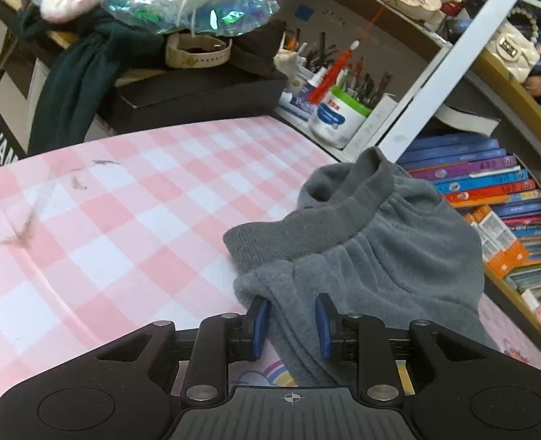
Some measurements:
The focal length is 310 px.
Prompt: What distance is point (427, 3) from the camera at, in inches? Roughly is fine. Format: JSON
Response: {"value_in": 14}

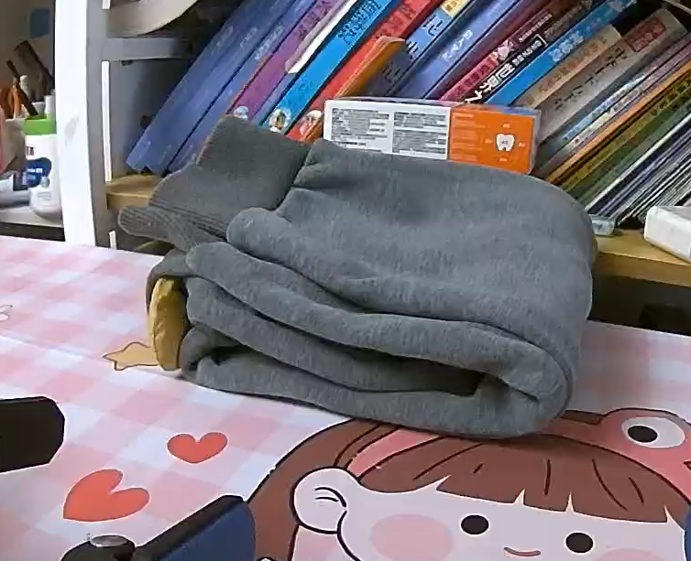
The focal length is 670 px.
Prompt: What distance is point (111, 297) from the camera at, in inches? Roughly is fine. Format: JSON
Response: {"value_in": 17}

